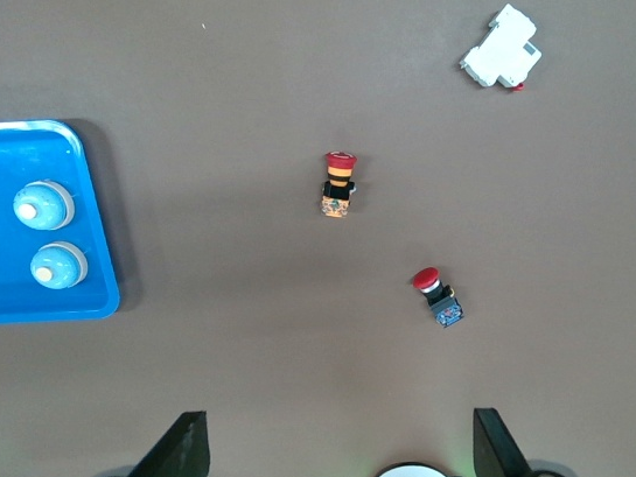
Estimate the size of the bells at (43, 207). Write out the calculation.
Real size ≈ 6.2 cm
Endpoints: (43, 181), (43, 230)
Size in pixels = 230 - 181 = 49 px
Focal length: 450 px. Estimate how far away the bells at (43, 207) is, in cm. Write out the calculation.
Distance = focal length · real size / size in pixels = 450 · 6.2 / 49 = 56.9 cm
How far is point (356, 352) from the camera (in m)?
0.655
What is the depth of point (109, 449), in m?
0.719
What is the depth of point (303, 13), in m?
0.520
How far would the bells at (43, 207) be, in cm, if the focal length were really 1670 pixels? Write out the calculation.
Distance = focal length · real size / size in pixels = 1670 · 6.2 / 49 = 211.3 cm
